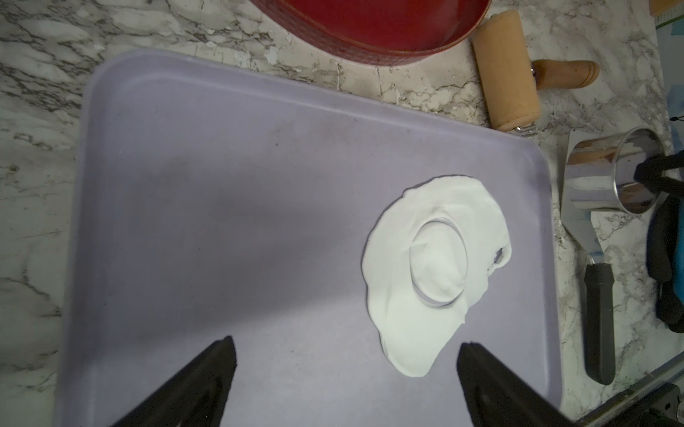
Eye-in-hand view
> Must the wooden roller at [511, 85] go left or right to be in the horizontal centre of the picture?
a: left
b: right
a
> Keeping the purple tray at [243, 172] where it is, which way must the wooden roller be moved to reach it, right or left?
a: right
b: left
b
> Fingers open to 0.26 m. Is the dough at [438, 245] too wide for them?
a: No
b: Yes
a
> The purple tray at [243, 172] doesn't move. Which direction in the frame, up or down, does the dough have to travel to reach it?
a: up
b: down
a
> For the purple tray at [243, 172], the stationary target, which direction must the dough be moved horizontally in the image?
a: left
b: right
a
